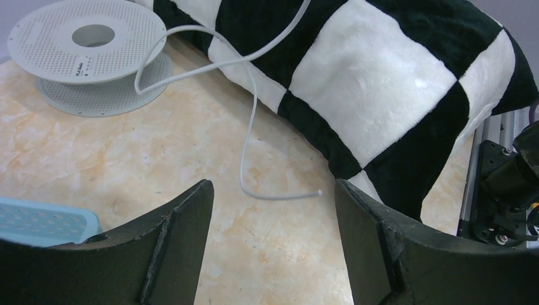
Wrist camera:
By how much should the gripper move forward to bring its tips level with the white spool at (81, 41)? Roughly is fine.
0.30 metres.
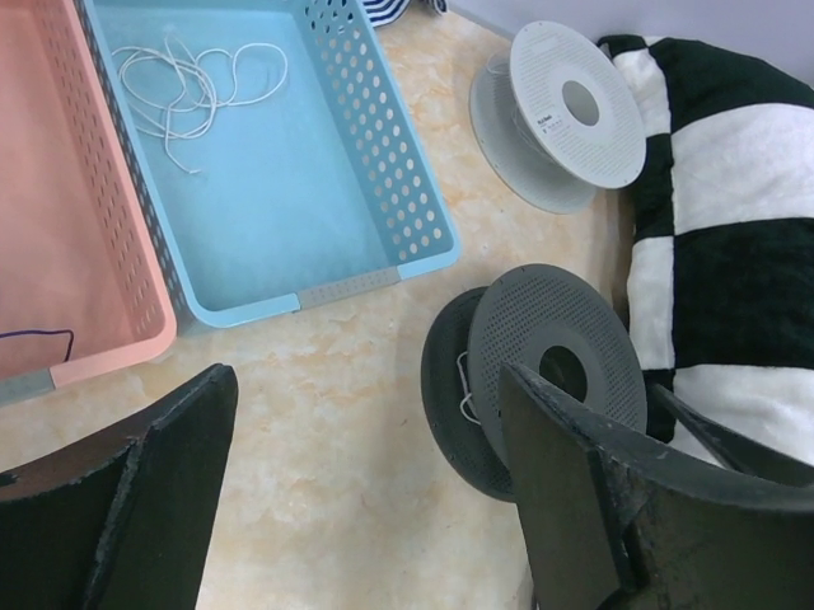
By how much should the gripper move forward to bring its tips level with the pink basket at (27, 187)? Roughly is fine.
0.21 metres.
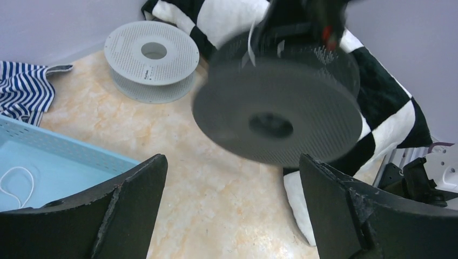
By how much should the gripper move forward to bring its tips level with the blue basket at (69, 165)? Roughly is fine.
0.13 metres.
